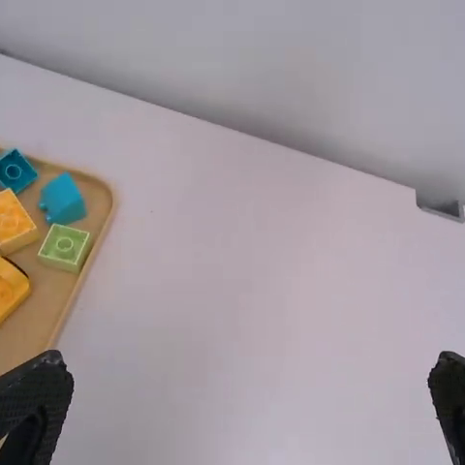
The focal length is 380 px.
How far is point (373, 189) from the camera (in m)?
0.461
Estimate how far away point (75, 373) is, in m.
0.294
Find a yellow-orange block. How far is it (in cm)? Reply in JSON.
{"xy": [7, 221], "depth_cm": 31.6}
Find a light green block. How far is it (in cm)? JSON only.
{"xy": [65, 247], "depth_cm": 32.4}
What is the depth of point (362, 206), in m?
0.444
